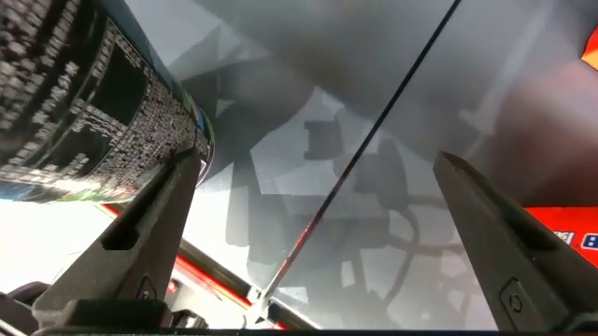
1. Quick check: how far is pixel column 557, row 213 from pixel column 413, row 243, in centimeters? Return JSON.
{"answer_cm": 8.8}
2. How far away from the viewer does pixel column 413, row 243 sit, in centimeters? Return JSON.
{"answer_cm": 19.2}
3. Looking from the camera, how much further away is pixel column 320, row 72 than pixel column 116, row 179, in centimeters? Return JSON.
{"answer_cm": 11.0}
4. What's the range from the camera to pixel column 569, row 316, in centimeters? Return JSON.
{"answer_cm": 6.2}
5. Is pixel column 557, row 213 less than 40 cm from the camera? Return JSON.
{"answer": true}
